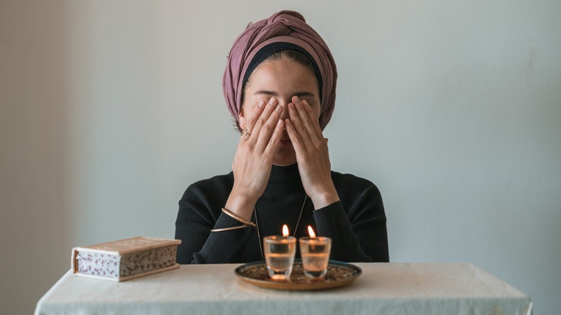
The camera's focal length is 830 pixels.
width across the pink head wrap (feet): 0.7
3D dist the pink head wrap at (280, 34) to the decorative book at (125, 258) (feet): 2.2
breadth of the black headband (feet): 0.4
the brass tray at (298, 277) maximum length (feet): 0.6
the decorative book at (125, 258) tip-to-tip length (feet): 0.5
